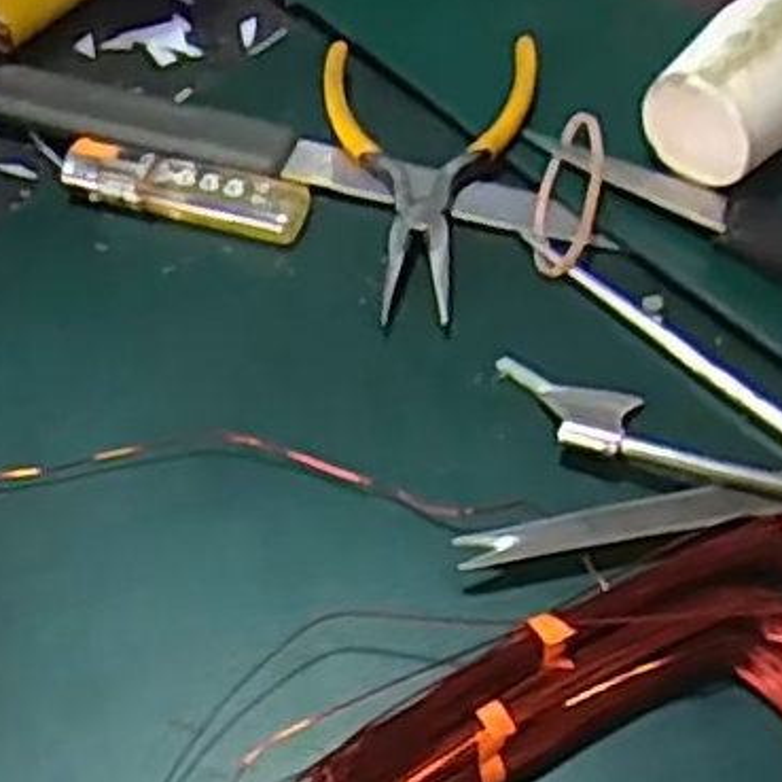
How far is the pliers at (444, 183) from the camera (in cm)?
43.4
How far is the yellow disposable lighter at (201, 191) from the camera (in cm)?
44.3
